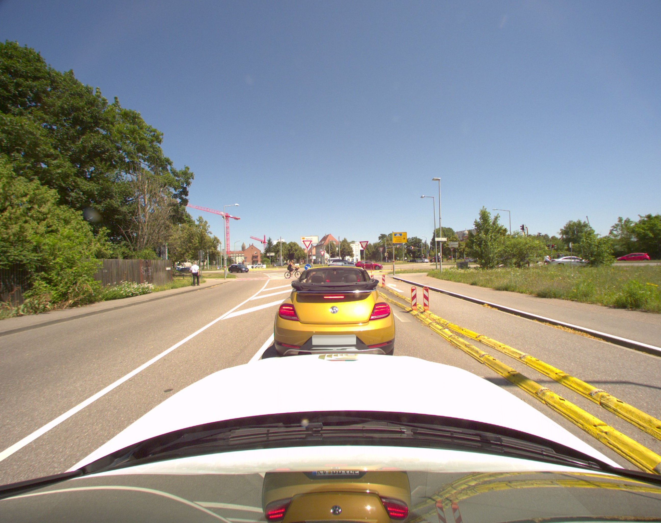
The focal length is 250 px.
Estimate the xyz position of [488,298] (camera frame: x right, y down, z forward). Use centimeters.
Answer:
(550, 135, 885)

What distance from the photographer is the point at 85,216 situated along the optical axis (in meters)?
15.2

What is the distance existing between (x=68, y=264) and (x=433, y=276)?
20806 millimetres

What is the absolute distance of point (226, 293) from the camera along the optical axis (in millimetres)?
13909

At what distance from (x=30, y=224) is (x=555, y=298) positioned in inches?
828

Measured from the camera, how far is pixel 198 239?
3556 cm

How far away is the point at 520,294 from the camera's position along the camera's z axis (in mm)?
9360

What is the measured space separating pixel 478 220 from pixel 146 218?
27.4 metres

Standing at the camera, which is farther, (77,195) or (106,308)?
(77,195)

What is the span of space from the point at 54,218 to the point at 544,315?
60.7ft

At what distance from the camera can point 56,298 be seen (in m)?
9.64

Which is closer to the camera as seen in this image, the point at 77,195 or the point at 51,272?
the point at 51,272

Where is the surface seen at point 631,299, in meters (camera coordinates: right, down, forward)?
(7.64, 1.00, 6.37)

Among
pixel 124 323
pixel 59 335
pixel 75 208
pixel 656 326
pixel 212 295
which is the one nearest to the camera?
pixel 656 326

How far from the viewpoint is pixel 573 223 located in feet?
240

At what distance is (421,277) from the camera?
63.6ft

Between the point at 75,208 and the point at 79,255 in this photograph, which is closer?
the point at 79,255

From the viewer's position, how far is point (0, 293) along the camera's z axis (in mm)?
8358

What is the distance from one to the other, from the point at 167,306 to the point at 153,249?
10.7 metres

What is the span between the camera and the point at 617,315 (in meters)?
5.78

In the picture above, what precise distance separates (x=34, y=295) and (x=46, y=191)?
5.72 metres

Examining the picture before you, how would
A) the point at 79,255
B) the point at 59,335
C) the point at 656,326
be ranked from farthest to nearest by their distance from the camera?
the point at 79,255, the point at 59,335, the point at 656,326

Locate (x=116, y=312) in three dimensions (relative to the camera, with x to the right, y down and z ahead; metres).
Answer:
(-8.09, 1.91, 9.16)
